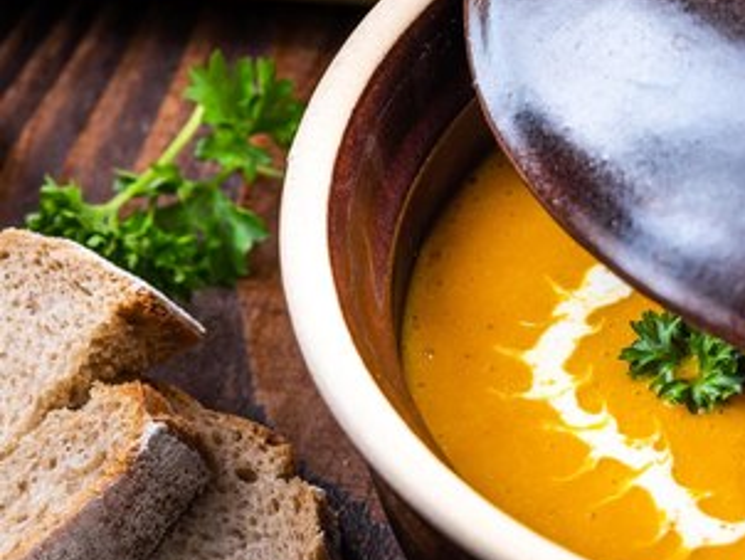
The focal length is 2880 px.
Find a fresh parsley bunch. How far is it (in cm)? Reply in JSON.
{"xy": [183, 201], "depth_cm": 62.8}
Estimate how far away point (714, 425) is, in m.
0.531
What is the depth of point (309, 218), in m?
0.524
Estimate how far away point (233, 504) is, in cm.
57.5
